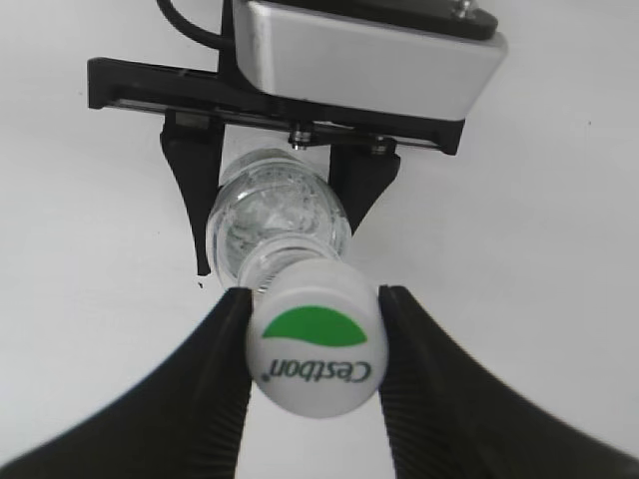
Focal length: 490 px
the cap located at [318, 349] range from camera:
10.2 cm
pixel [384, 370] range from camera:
10.6 cm
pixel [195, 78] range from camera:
19.3 cm
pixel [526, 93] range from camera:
32.3 cm
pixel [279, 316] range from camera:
10.0 cm
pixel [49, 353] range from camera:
29.1 cm
